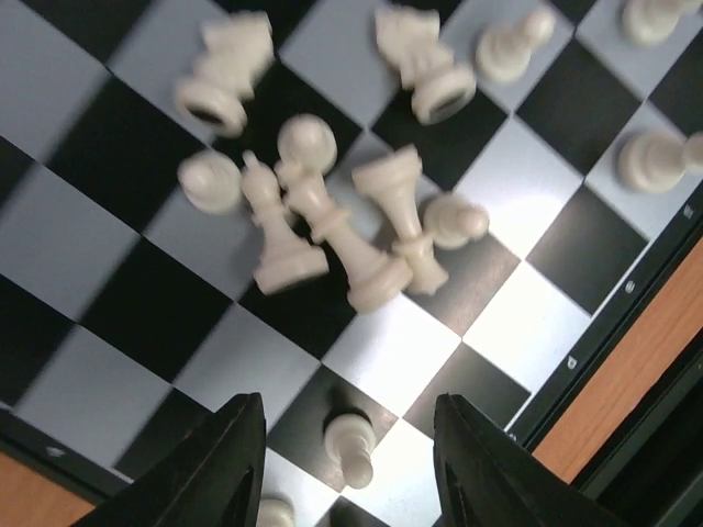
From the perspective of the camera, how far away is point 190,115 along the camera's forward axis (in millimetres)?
116

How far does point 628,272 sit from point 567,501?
0.368 ft

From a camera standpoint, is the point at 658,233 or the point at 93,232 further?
the point at 658,233

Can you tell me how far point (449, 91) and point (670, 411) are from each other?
0.593ft

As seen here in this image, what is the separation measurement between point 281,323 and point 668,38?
0.148m

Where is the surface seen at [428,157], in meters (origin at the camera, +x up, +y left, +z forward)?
(0.032, -0.024, 0.127)

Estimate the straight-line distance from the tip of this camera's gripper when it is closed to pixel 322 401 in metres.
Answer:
0.039

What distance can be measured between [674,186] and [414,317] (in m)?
0.096

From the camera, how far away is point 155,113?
117 millimetres

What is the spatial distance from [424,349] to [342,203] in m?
0.052

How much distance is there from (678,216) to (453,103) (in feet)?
0.285

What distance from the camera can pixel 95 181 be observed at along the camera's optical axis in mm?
118

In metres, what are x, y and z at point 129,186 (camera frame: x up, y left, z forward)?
(0.022, 0.061, 0.119)

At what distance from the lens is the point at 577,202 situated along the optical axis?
0.135 meters

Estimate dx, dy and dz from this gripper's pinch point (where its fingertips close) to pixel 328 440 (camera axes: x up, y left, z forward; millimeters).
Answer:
(-18, 6, 33)

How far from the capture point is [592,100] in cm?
13.2

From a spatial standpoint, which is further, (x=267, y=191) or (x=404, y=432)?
(x=404, y=432)

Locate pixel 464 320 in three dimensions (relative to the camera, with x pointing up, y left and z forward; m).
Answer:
(-0.017, -0.037, 0.135)

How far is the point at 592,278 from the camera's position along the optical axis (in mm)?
138

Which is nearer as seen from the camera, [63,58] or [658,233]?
[63,58]

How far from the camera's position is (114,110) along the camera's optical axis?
0.116 meters

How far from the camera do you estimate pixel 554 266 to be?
136mm

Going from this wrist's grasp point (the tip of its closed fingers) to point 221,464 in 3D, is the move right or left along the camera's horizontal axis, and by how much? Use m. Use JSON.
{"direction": "left", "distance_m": 0.020}

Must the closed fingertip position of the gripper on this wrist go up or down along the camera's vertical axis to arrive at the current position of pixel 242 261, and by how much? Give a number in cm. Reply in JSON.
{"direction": "up", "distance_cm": 3.5}

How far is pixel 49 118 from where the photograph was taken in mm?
115
